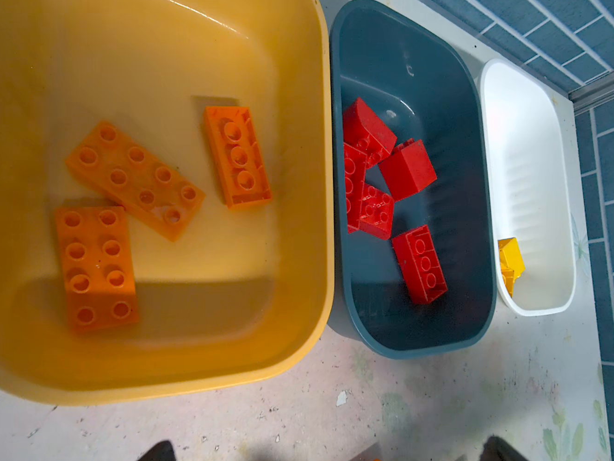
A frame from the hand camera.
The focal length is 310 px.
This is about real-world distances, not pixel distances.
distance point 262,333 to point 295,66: 18cm
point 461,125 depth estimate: 30cm
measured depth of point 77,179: 19cm
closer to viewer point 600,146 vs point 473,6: point 473,6
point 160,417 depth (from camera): 19cm
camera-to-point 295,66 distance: 24cm
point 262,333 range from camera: 21cm
